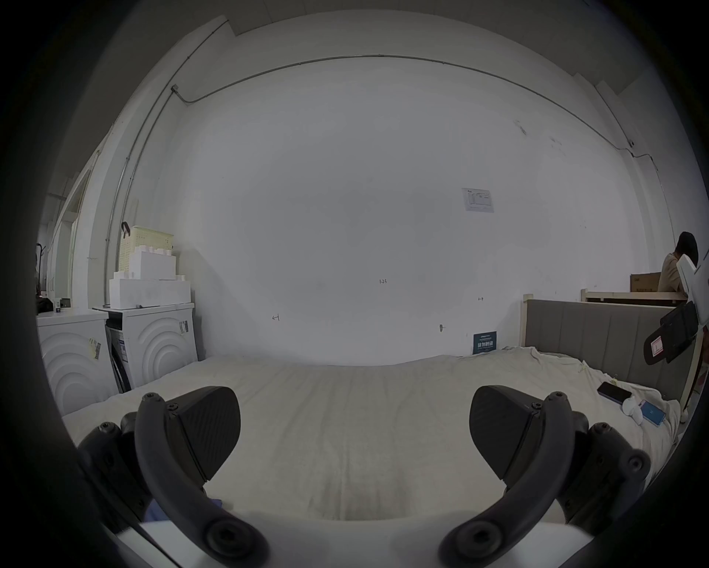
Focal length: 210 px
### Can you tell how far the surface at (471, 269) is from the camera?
114.8 centimetres

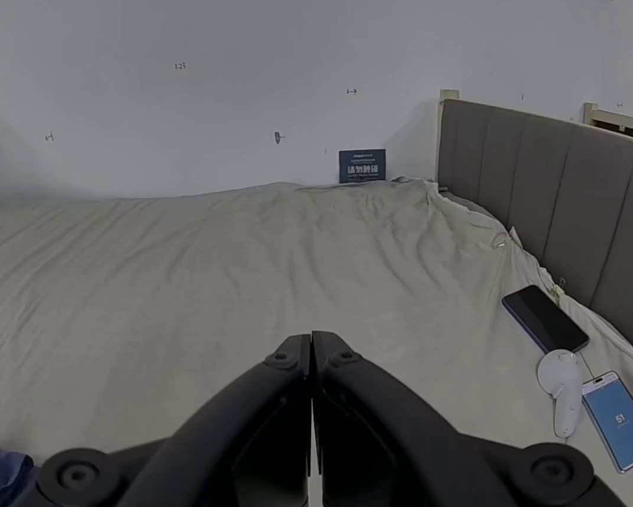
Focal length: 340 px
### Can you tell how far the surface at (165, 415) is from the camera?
38.6 centimetres

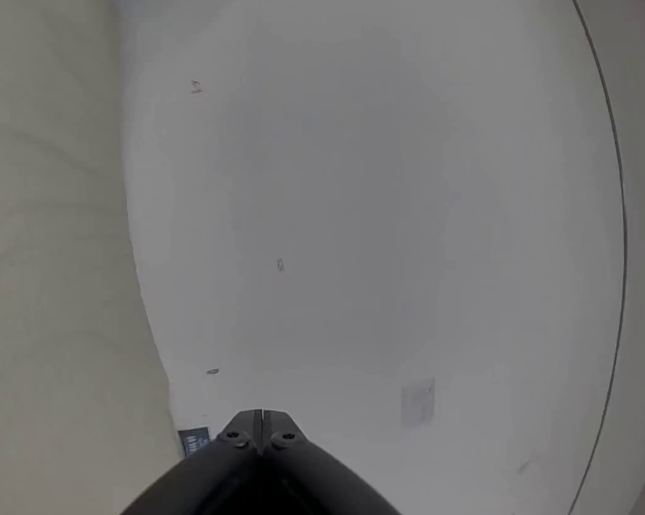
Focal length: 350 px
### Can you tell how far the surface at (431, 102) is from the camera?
130.1 centimetres

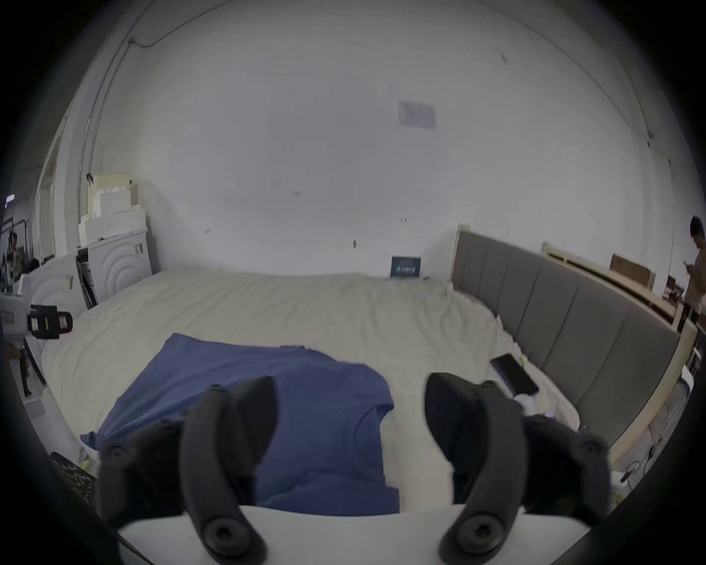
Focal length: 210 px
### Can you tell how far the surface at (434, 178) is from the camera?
104.4 centimetres

